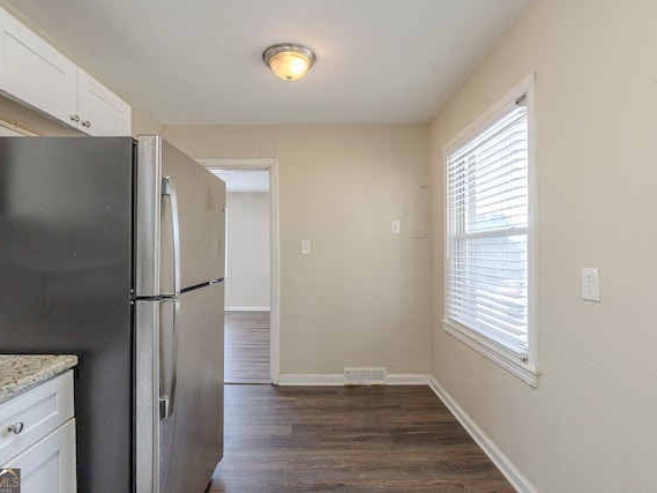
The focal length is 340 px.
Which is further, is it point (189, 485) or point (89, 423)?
point (189, 485)

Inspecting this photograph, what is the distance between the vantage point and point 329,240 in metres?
3.15

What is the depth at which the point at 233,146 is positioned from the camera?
3133mm

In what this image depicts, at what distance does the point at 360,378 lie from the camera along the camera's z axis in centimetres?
314

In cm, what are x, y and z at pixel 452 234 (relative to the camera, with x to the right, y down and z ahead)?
(98, -9, 274)

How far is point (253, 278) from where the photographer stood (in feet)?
22.2

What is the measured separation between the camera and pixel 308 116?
2947mm

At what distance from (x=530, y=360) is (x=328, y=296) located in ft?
5.81

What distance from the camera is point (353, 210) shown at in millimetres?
3161

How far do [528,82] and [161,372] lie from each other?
2072 millimetres

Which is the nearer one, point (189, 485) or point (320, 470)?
point (189, 485)

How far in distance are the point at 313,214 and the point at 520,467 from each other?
228 cm

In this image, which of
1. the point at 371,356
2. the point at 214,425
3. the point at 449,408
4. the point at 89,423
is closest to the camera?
the point at 89,423

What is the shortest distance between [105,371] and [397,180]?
268 centimetres

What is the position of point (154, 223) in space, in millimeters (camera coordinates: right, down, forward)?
(-610, -80, 1159)

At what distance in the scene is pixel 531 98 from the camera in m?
1.66

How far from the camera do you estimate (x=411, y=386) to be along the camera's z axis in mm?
3126

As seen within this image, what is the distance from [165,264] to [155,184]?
0.29 m

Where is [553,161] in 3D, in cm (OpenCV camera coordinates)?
(99, -38, 153)

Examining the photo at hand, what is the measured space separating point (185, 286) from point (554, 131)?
5.65ft

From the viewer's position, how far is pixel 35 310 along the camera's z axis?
1.16 meters

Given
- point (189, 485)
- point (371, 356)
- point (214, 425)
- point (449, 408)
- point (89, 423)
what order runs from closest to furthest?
point (89, 423)
point (189, 485)
point (214, 425)
point (449, 408)
point (371, 356)

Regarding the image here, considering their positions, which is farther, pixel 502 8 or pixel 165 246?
pixel 502 8
